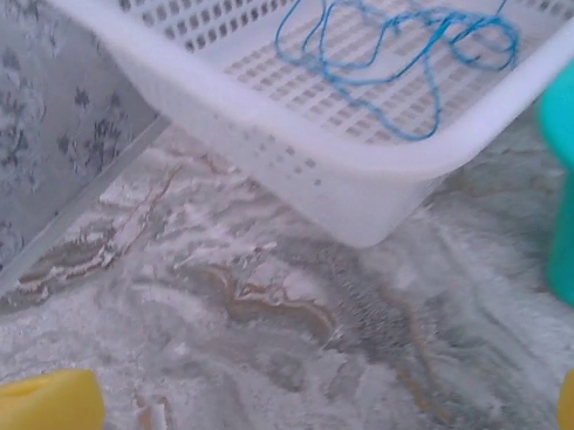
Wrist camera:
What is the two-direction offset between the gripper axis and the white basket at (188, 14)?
left: 3.8 inches; up: 2.6 inches
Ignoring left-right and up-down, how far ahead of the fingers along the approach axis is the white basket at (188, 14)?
about 10.9 inches
